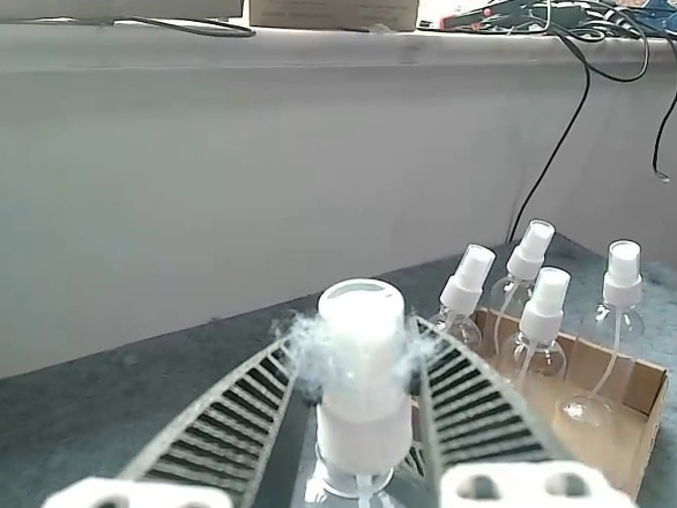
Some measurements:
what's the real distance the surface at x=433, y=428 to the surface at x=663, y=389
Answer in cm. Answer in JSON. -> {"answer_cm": 37.2}
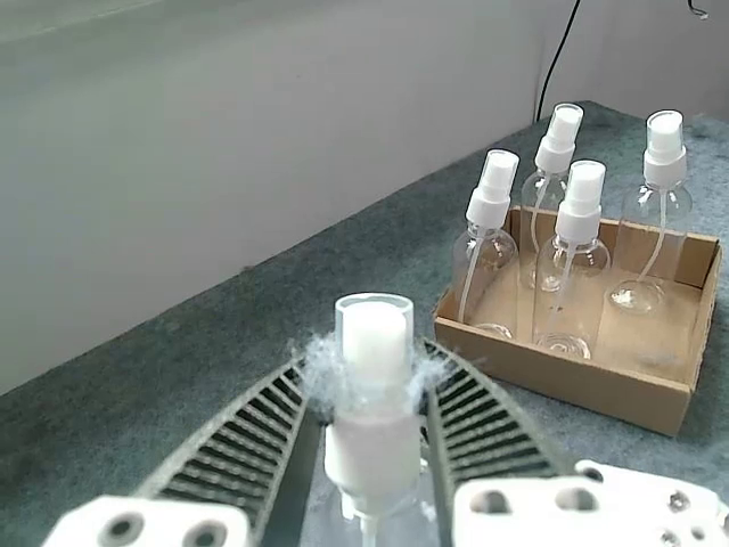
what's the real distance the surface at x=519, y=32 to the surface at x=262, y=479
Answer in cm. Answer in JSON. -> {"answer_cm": 61.9}
